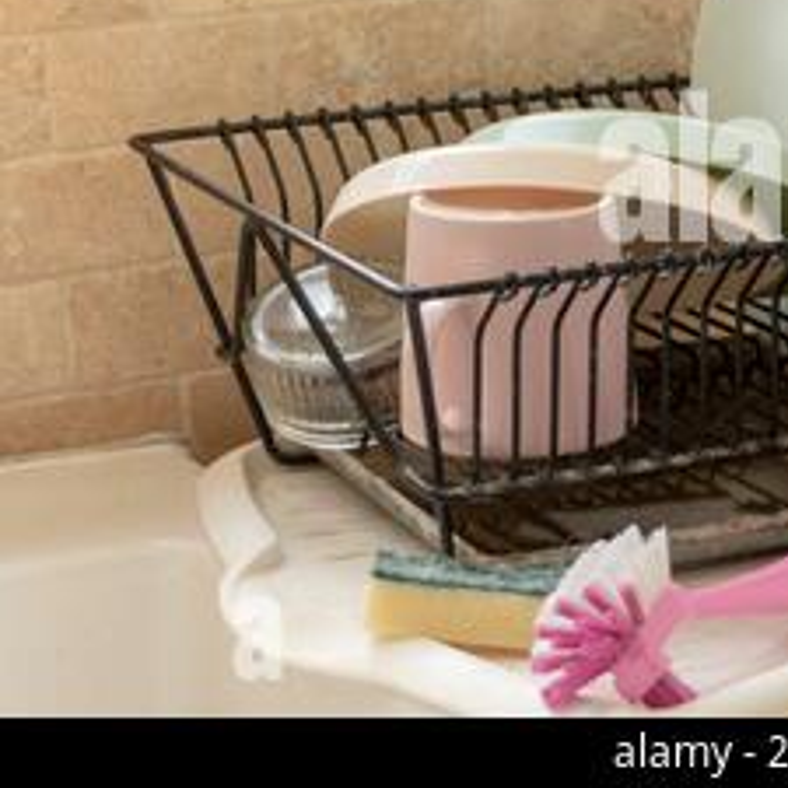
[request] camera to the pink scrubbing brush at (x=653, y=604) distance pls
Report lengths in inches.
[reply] 61 inches
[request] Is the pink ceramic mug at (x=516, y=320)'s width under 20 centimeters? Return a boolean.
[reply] true
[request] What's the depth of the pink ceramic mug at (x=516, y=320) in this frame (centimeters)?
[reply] 166 centimeters
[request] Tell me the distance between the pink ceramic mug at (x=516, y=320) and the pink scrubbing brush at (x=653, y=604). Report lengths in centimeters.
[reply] 15 centimeters
